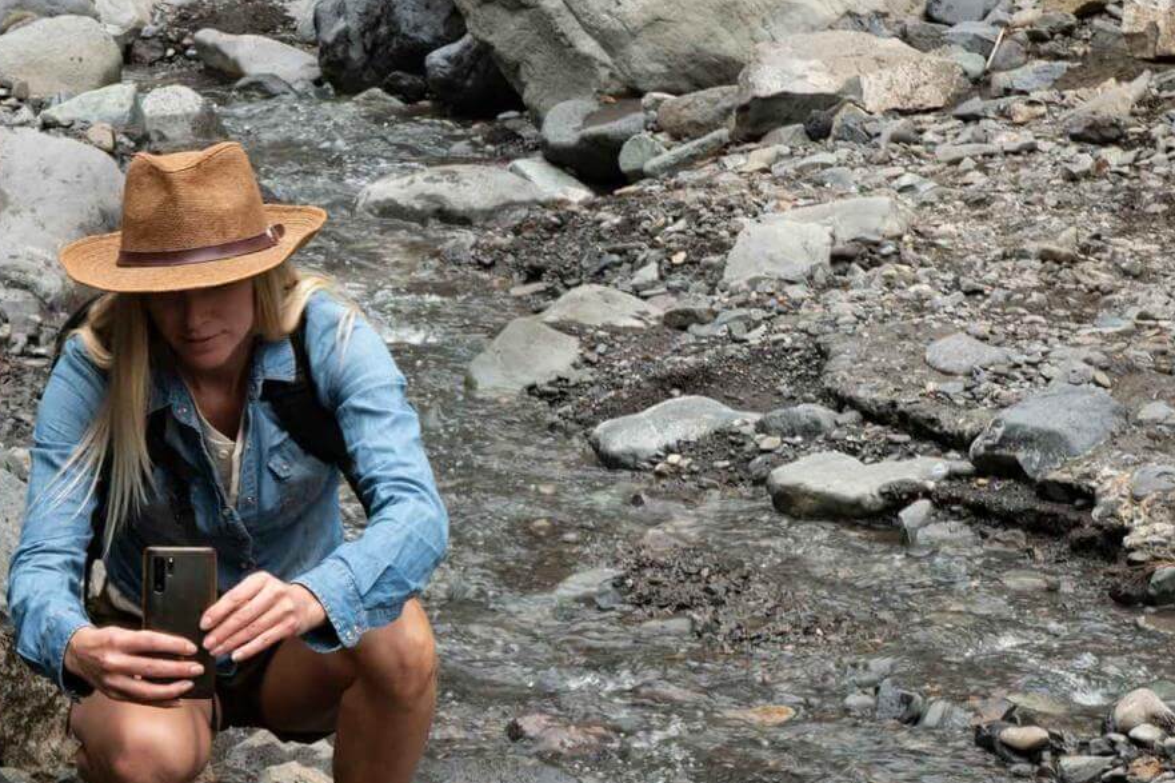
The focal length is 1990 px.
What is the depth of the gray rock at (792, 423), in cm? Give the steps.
Endpoints: (757, 421), (838, 421)
Real span ≈ 33.5 cm
Span in pixels = 838 − 757 = 81 px
Depth = focal length × real span ÷ span in pixels = 1990 × 33.5 ÷ 81 = 823.0 cm
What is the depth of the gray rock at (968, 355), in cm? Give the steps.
Endpoints: (930, 367), (1005, 349)
Real span ≈ 32.9 cm
Span in pixels = √((1005 − 930)² + (367 − 349)²) = 77 px
Depth = focal length × real span ÷ span in pixels = 1990 × 32.9 ÷ 77 = 850.3 cm
